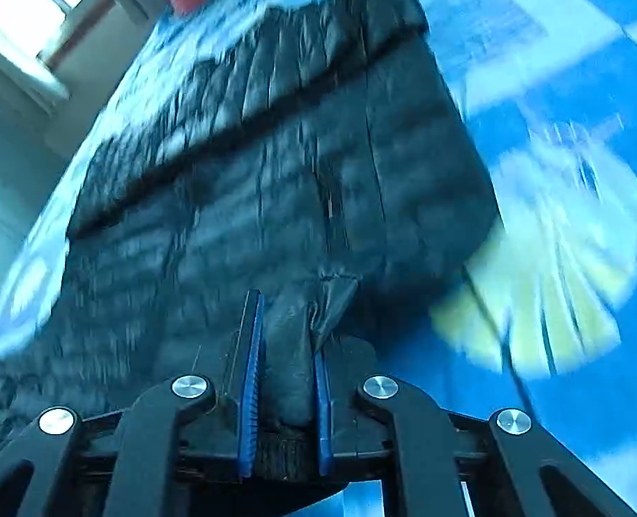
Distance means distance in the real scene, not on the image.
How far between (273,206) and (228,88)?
0.233 metres

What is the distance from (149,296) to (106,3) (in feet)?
6.782

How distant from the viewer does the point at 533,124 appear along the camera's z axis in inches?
9.15

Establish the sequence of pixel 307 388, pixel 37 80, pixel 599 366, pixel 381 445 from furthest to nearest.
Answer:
pixel 37 80 > pixel 599 366 > pixel 307 388 > pixel 381 445

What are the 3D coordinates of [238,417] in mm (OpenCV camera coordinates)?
(-14, 30, 74)

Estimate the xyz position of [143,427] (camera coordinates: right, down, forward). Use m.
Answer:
(-0.029, 0.030, 0.066)

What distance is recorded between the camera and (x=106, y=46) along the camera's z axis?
6.114 feet

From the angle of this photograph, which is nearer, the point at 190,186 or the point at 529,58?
the point at 529,58

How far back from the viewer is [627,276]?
16.1 centimetres

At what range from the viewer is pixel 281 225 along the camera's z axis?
0.298 m

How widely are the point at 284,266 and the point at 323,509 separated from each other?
0.503 ft

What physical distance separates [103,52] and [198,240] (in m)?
2.142

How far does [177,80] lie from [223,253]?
0.638m

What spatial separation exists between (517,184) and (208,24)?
1.033 meters

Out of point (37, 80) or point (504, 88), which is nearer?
point (504, 88)

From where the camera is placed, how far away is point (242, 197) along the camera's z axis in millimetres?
356

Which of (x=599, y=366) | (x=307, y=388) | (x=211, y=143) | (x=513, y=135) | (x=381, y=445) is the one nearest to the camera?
(x=381, y=445)

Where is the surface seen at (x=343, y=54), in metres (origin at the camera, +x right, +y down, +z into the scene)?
(0.026, -0.186, 0.363)

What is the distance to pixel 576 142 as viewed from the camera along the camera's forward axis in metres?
0.207

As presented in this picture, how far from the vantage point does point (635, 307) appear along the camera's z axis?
0.501ft

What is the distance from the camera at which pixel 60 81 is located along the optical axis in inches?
79.18

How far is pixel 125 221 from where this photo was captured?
0.470 m
